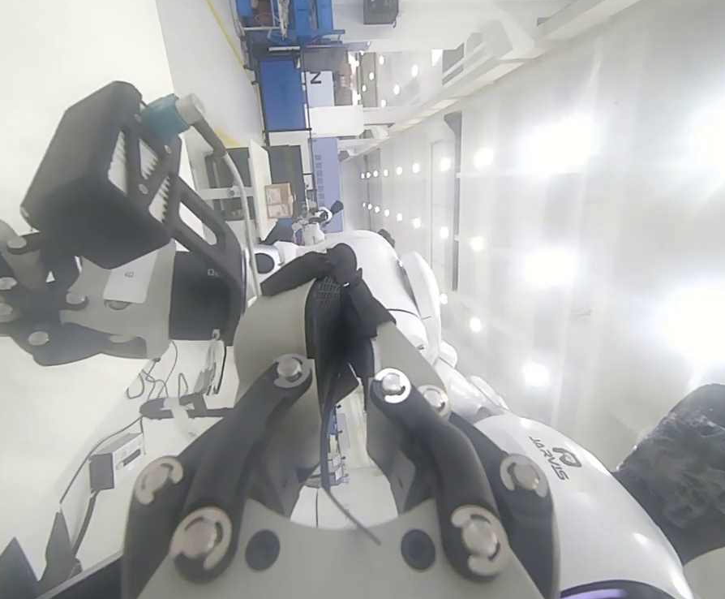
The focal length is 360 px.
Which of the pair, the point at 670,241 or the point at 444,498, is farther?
the point at 670,241

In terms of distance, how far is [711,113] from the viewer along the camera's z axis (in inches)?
132.19

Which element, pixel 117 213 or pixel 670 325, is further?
pixel 670 325

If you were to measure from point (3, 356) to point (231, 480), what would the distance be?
327 mm

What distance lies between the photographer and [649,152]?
12.440ft

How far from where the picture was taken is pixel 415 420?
0.272ft

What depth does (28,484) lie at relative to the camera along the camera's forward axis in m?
0.288

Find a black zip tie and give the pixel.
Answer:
[323, 448]

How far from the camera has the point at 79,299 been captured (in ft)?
0.585

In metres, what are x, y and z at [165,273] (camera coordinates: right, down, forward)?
(-0.113, -0.015, 0.203)

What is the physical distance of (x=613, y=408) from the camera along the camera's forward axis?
413.7cm

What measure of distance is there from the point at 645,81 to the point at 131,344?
5.235 meters

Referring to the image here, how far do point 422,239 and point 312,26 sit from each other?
13.029ft

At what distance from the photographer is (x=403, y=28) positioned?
4977mm

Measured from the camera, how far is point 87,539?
4.278 ft

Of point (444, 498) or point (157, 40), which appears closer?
point (444, 498)

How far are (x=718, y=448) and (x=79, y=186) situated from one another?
75.3cm

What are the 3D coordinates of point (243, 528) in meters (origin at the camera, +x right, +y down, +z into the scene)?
(-0.022, 0.041, 0.066)
